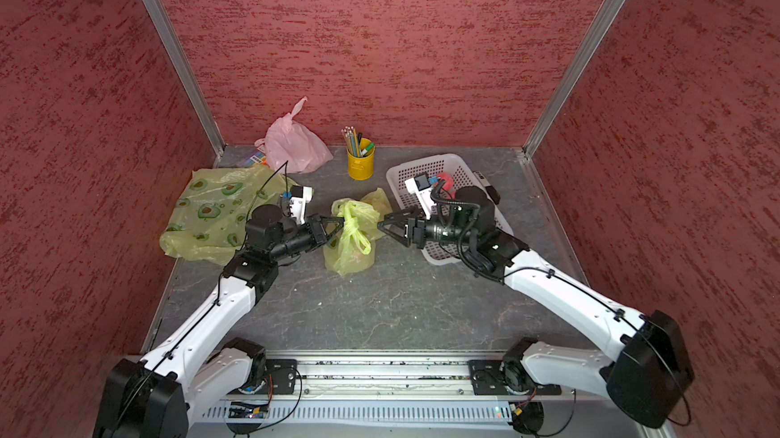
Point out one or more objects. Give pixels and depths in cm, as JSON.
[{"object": "pencils in cup", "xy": [353, 139], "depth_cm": 104.0}]
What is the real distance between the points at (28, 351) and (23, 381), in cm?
4.8
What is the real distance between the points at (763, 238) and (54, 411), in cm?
127.8
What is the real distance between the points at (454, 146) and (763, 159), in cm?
76.9
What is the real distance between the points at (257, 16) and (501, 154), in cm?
94.3
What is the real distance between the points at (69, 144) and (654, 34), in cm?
126.9
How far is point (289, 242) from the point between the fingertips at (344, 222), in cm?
14.5
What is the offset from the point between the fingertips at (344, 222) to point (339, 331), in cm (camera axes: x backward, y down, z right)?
-6.8, 28.9, -1.7
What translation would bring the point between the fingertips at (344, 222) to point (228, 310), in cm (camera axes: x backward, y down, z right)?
24.3, 10.8, -17.3
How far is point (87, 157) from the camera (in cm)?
66.4
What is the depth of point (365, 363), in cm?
78.9
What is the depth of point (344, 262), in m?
0.777
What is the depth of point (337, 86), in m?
1.053
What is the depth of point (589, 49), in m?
0.943
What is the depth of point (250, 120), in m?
1.178
